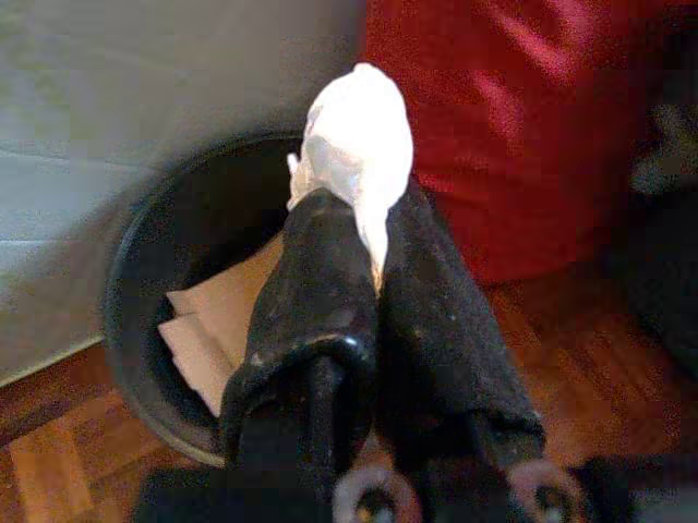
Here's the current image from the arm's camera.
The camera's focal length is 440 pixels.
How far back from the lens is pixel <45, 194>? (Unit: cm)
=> 34.0 cm
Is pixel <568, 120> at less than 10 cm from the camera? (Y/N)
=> N
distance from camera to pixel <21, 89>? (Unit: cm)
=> 26.7 cm
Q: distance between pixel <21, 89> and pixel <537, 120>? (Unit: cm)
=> 34.6 cm
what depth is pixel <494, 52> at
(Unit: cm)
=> 25.9 cm
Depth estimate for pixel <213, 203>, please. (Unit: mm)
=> 414 mm
